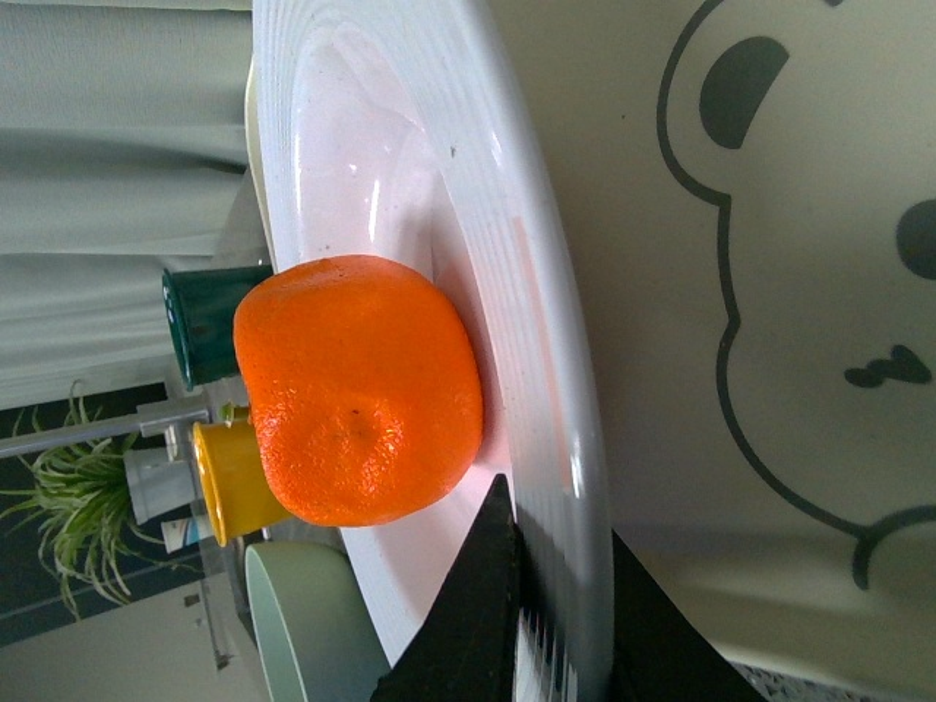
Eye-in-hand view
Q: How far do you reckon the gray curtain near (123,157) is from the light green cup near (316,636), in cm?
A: 32.5
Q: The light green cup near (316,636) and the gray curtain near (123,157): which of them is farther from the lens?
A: gray curtain
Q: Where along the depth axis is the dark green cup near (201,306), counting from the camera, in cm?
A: 33.4
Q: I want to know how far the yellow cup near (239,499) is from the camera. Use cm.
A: 33.1
